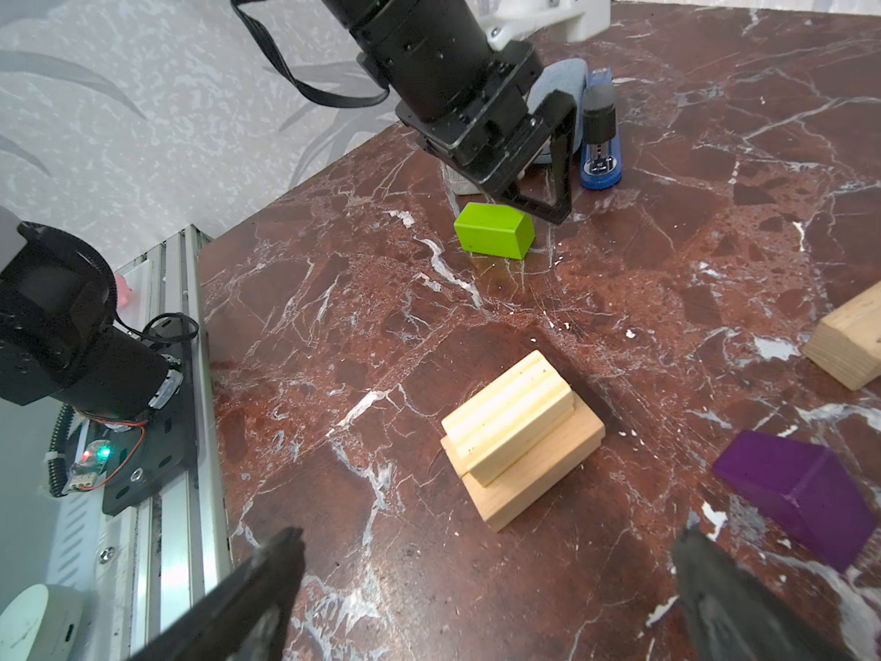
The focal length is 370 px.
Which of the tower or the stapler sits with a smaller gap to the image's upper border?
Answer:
The stapler.
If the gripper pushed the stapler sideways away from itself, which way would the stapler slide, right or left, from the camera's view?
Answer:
Right.
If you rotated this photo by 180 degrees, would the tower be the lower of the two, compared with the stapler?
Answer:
No.
